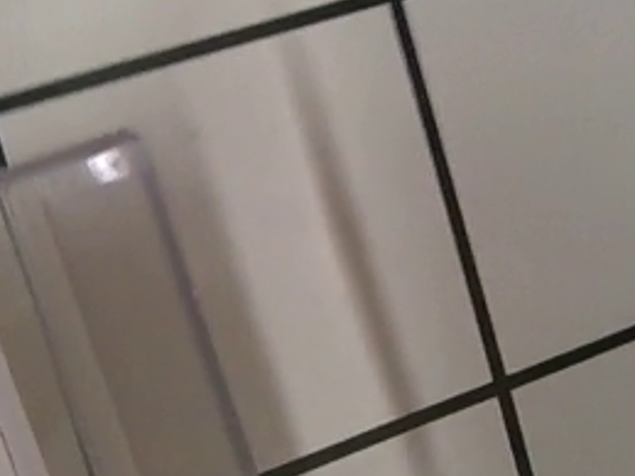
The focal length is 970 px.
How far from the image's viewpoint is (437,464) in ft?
0.795

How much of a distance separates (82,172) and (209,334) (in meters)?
0.047

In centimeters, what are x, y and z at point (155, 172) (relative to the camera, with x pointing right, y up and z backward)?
(-3.6, 1.5, -21.4)

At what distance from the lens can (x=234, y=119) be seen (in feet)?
0.722

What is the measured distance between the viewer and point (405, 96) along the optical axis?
9.23 inches

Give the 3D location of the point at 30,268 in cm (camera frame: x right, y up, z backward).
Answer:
(-6.3, -0.7, -20.6)

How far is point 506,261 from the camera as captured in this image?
9.68 inches

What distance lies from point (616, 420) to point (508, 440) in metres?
0.031

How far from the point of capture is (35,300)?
0.207 meters

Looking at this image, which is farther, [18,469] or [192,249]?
[192,249]

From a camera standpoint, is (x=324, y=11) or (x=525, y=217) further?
(x=525, y=217)

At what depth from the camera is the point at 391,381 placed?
23.7cm

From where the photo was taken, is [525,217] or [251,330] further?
[525,217]

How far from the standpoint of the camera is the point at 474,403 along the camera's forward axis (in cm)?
24.5

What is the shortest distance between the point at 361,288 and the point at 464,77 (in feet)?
0.187

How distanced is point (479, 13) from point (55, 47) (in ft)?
0.338

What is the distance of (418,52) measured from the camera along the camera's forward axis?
0.235 meters
